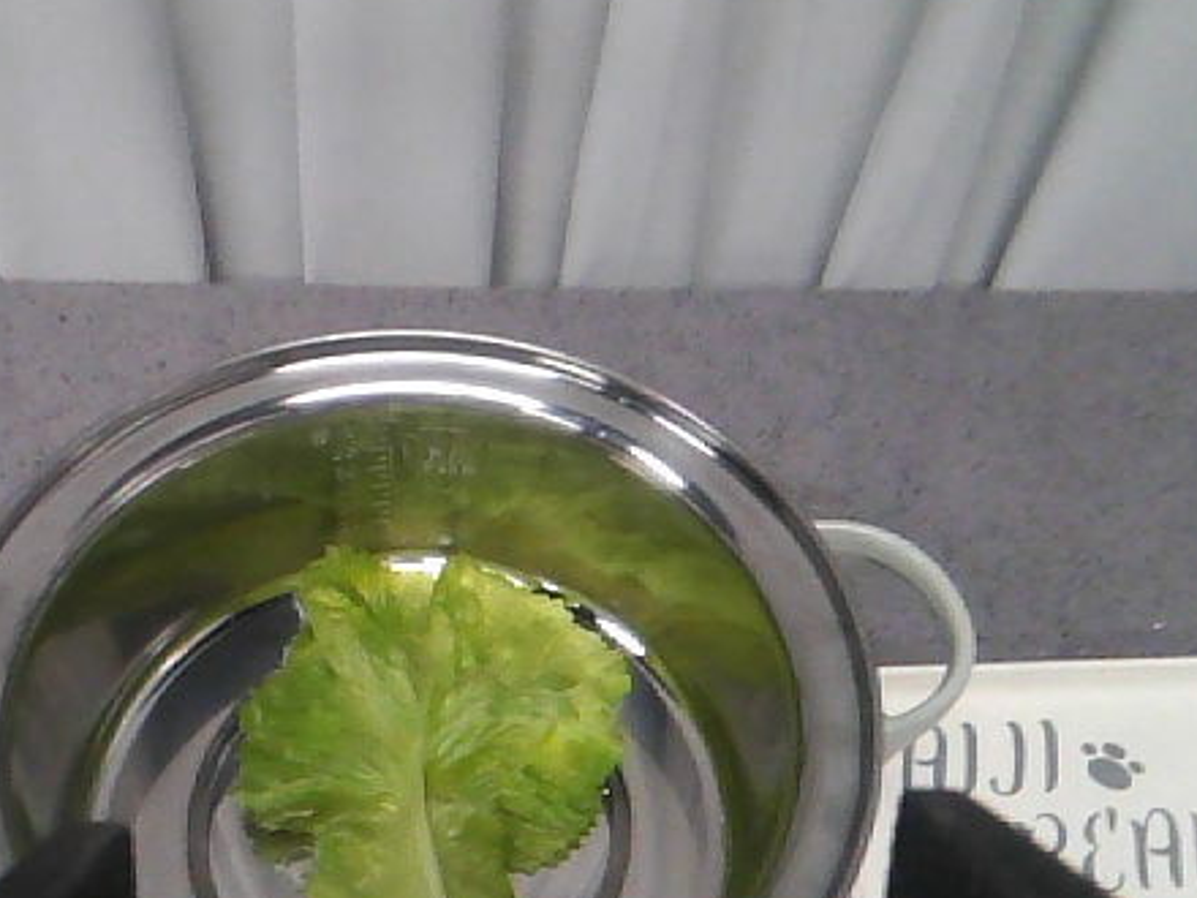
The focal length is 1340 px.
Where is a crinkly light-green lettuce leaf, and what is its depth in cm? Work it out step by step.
Location: (431, 741)
Edge pixels: (245, 702), (567, 855)
Apparent size = √((567 − 245)² + (855 − 702)²) = 357 px
Physical size ≈ 10.6 cm
Depth = focal length × physical size ÷ apparent size = 1340 × 10.6 ÷ 357 = 39.8 cm
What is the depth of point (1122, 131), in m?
0.588
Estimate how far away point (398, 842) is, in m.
0.360
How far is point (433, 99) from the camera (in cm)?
56.4
